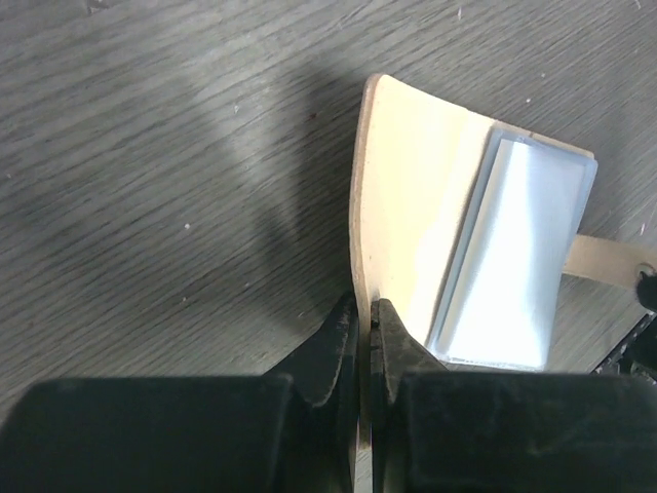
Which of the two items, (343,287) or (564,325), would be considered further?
(564,325)

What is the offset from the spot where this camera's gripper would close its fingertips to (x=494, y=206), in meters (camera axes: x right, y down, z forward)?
(0.052, -0.034, 0.016)

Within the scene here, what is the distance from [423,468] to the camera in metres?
0.030

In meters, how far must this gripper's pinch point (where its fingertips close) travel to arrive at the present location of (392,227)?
0.028

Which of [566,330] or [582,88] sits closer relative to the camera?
[582,88]

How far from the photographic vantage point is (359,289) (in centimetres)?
13.1

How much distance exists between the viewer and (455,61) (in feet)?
0.471

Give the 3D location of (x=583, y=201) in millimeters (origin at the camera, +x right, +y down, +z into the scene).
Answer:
(112, -20, 184)

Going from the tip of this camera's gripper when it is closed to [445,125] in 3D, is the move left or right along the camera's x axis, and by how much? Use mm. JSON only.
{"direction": "right", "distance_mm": 28}

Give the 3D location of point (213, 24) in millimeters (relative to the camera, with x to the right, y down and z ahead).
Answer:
(-26, -51, 105)

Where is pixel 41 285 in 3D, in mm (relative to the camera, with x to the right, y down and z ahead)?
(-65, 9, 107)

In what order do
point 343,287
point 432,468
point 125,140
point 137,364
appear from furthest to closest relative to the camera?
point 343,287
point 137,364
point 125,140
point 432,468

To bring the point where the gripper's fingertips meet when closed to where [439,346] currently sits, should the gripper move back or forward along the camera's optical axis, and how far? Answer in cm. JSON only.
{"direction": "forward", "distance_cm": 3.2}

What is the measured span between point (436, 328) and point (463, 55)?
0.103 m

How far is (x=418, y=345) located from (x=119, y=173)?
0.078m

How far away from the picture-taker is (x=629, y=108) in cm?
21.0

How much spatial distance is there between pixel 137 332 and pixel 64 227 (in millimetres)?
33

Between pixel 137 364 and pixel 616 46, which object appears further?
pixel 616 46

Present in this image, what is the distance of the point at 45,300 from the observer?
108 mm

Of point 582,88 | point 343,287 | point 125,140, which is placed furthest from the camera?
point 582,88

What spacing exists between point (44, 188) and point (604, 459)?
0.363 feet

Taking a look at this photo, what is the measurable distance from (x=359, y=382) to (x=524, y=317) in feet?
0.362

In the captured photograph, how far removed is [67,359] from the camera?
116 millimetres

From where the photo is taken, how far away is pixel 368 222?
0.450 ft

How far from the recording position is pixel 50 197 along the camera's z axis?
0.334 feet

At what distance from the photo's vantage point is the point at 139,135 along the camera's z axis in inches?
4.16

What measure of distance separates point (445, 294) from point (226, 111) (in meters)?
0.108
